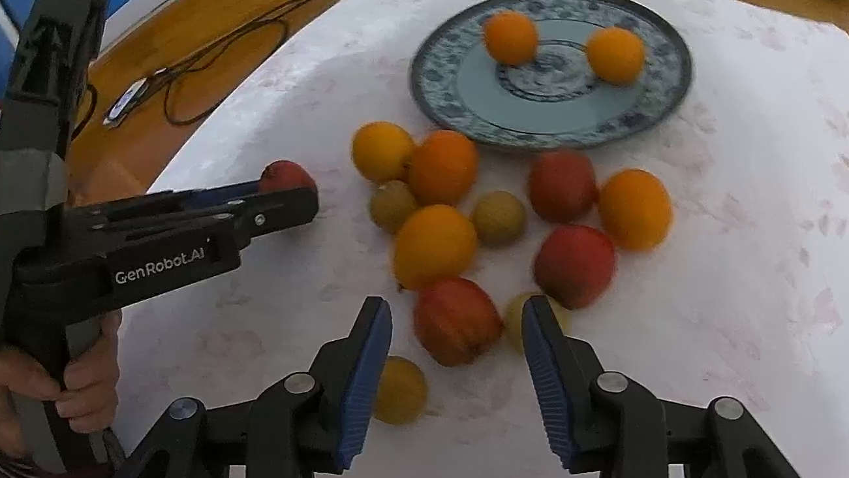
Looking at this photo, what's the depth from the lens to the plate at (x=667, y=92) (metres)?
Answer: 0.197 m.
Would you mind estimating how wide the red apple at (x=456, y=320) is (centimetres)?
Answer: 3.0 cm.
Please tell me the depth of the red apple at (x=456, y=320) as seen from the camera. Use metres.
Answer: 0.135 m.
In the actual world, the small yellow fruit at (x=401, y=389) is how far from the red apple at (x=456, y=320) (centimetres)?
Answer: 3.2 cm.
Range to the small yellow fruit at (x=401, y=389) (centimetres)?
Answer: 13.1 cm.
